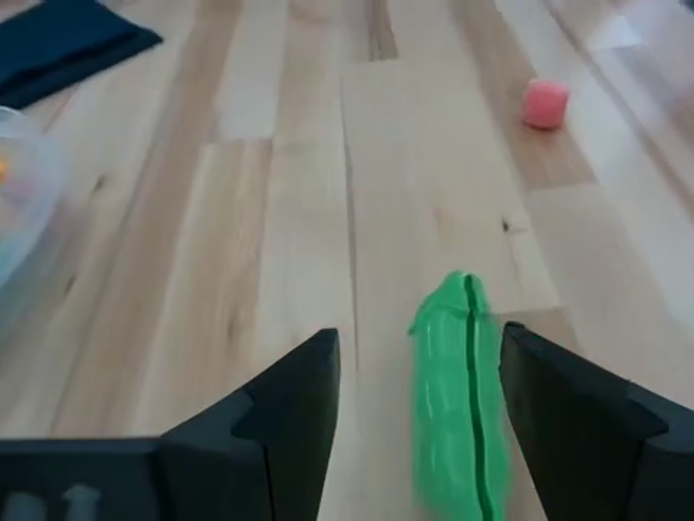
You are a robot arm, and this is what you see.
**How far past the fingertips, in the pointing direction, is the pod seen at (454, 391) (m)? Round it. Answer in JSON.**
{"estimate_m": 0.03}

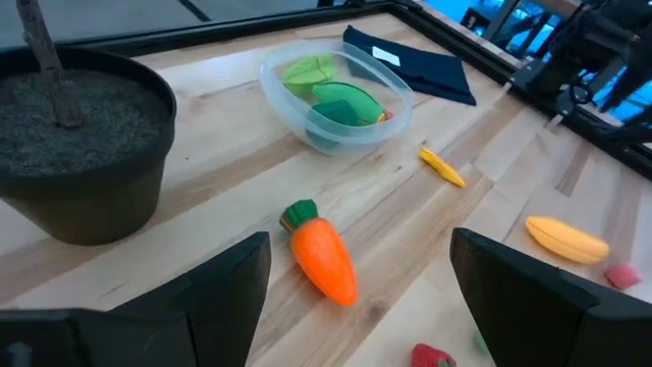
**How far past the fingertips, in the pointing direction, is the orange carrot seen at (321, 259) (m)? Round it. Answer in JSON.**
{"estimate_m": 0.12}

